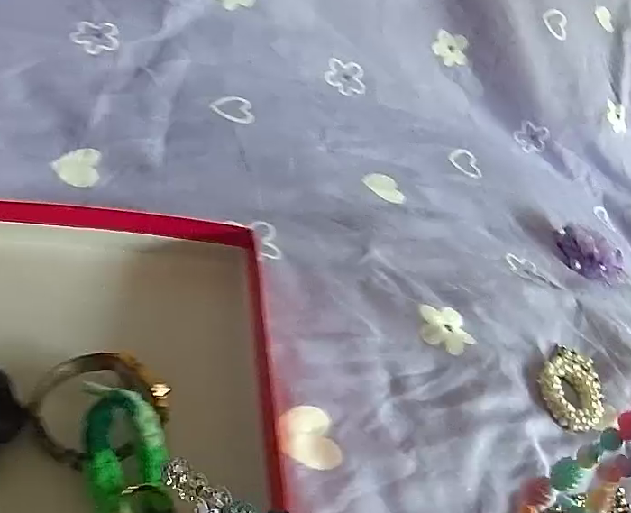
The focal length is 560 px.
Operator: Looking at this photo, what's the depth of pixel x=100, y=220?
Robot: 32 cm
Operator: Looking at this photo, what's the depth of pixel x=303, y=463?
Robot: 25 cm
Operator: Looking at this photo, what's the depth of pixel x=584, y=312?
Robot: 45 cm
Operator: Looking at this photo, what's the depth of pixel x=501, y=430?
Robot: 32 cm
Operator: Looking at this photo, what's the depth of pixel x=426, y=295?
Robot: 39 cm
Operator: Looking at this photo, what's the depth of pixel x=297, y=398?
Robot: 29 cm
